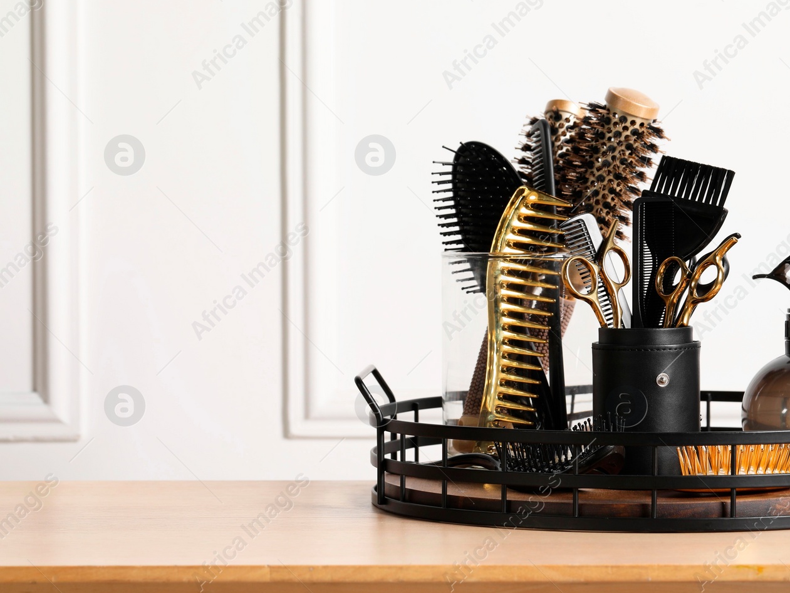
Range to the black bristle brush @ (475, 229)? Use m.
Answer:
0.983 m
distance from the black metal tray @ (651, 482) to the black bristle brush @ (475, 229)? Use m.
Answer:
0.232 m
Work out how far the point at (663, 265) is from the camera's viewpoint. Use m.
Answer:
0.922 m
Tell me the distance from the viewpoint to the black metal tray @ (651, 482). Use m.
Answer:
0.860 m
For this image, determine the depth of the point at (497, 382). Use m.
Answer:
0.952 m
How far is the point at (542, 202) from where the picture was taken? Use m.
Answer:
0.949 m
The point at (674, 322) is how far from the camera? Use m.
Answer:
0.931 m
